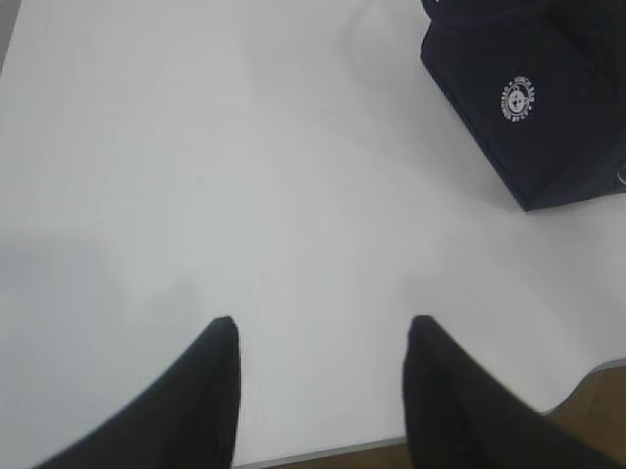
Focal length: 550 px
<question>Need to know the nearer one: the spot at pixel (265, 457) or the spot at pixel (378, 139).</question>
<answer>The spot at pixel (265, 457)</answer>
<question>depth from camera for the spot at pixel (415, 423)
Answer in centimetres.</question>
<answer>10.9 centimeters</answer>
<question>Camera-to-spot at pixel (538, 370) range in centimetres?</question>
<answer>36.6 centimeters</answer>
<question>How far is the spot at pixel (565, 235) from the spot at pixel (560, 236) in centimetres?</question>
<answer>0.3 centimeters</answer>
<question>distance camera the spot at pixel (602, 303)
Answer in centimetres.</question>
<answer>39.3 centimeters</answer>
<question>Depth to the spot at pixel (565, 235), please. Answer in centimetres.</question>
<answer>42.6 centimeters</answer>
